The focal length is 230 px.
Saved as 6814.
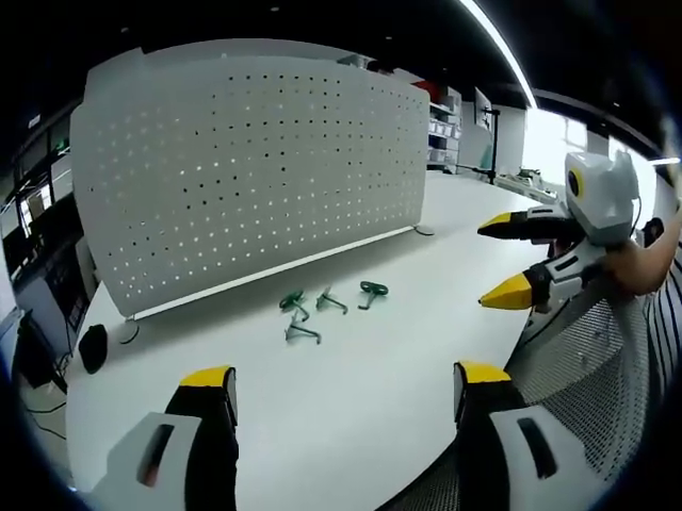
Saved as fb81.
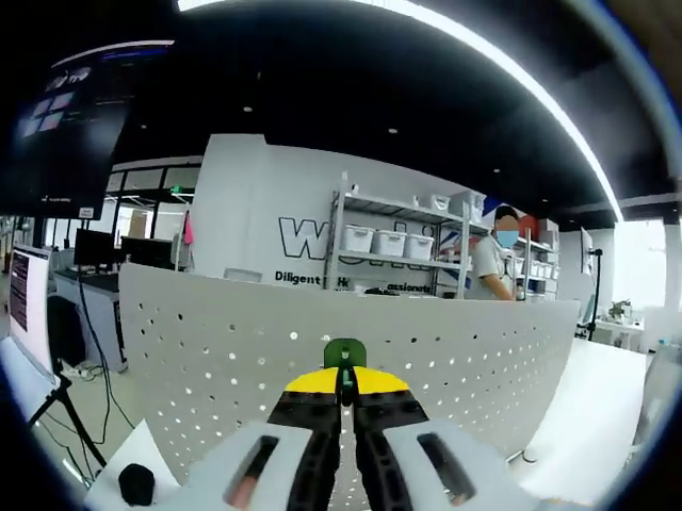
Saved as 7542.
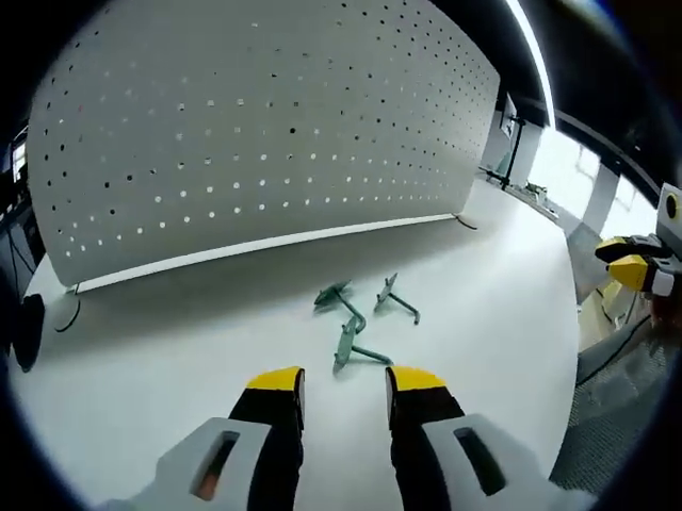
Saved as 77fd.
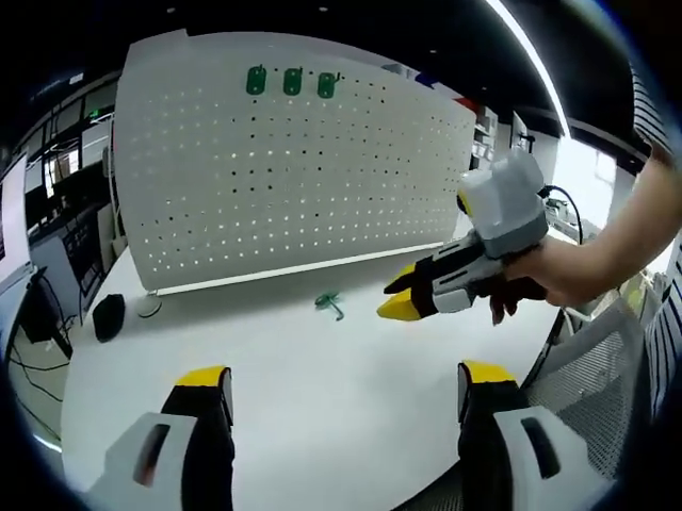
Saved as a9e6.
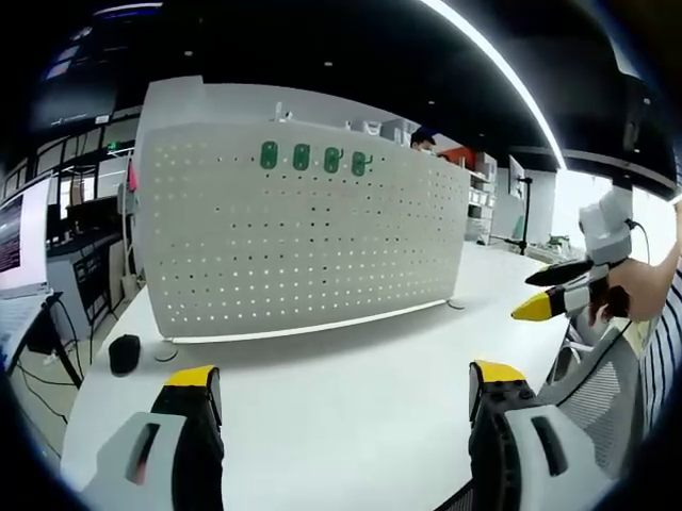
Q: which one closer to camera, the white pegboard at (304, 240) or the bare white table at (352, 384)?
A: The bare white table
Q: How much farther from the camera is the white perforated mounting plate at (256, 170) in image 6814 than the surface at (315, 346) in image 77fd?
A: 4 cm
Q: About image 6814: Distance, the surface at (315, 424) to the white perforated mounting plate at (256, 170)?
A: 34 cm
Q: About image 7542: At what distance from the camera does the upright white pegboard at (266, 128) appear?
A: 17 cm
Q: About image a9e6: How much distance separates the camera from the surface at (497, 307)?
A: 56 cm
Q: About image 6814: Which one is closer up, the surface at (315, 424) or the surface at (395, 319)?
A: The surface at (315, 424)
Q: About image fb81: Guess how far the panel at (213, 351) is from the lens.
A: 16 cm
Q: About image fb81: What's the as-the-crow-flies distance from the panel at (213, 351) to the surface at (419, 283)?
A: 303 cm
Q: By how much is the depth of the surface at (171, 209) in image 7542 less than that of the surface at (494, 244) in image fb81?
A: 120 cm
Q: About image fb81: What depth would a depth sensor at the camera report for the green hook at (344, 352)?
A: 12 cm
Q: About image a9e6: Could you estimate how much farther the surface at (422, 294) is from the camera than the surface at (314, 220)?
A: 17 cm
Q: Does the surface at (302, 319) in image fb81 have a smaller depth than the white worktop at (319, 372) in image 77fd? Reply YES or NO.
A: YES
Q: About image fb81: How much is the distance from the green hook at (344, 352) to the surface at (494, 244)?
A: 166 cm
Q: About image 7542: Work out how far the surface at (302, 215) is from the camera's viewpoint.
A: 25 cm
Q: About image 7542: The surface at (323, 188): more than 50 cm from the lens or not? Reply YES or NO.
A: NO
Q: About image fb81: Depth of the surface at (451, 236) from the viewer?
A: 304 cm
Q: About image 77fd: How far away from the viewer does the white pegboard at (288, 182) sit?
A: 32 cm
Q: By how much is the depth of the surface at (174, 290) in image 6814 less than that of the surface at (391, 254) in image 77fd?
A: 20 cm
